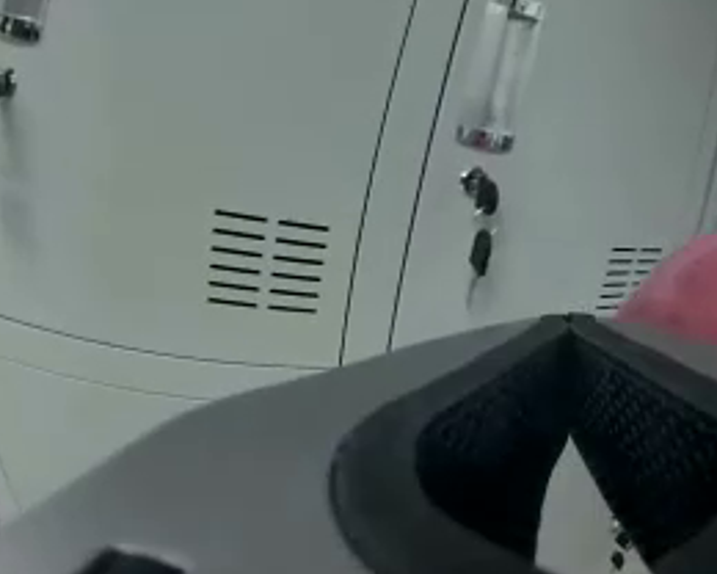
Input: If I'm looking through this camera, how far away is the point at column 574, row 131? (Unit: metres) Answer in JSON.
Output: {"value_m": 0.268}
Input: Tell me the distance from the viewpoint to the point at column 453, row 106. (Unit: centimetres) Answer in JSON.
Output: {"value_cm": 25.1}
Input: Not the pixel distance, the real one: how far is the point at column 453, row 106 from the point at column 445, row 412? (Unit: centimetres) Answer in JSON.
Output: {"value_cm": 22.2}
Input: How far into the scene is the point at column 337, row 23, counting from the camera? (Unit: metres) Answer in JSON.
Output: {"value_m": 0.222}
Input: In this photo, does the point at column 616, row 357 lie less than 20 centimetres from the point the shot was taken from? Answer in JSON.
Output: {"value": true}
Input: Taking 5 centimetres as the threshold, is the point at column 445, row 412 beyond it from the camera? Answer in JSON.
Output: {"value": true}
